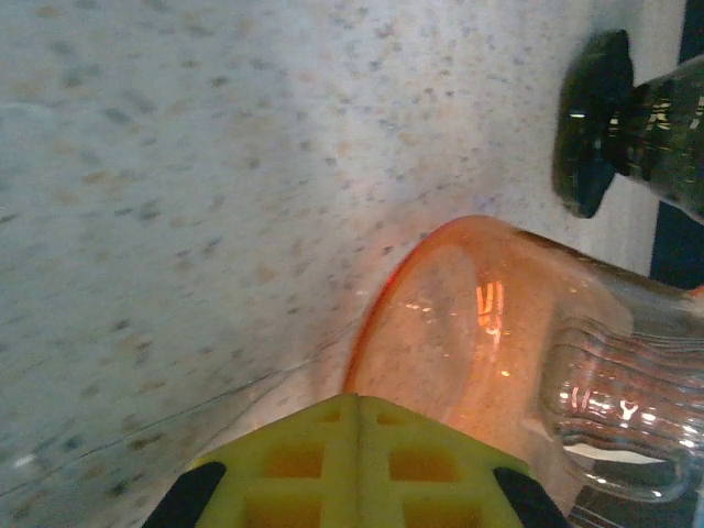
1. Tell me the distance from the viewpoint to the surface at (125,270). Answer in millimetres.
~69 millimetres
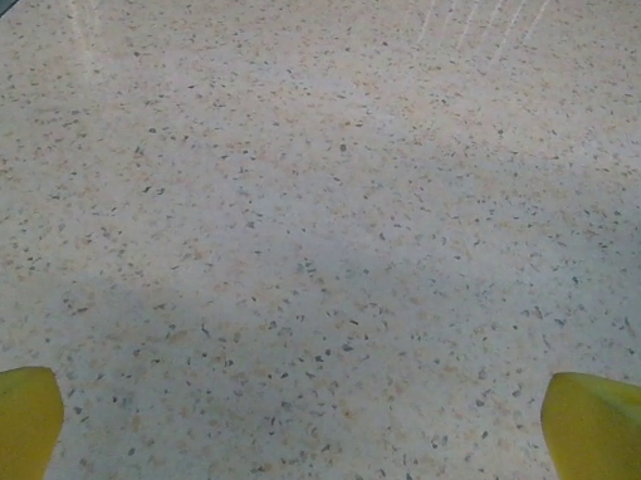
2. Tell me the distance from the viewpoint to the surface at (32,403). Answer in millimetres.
~83 millimetres
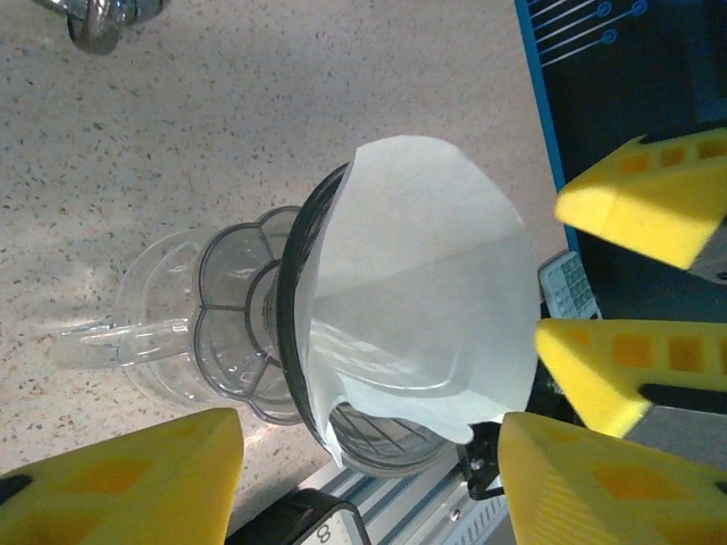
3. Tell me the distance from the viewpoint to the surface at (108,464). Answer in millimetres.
~70 millimetres
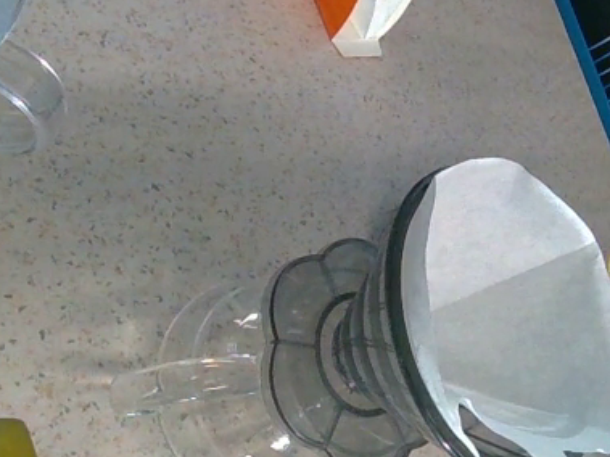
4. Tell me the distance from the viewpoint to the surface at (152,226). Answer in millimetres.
~331 millimetres
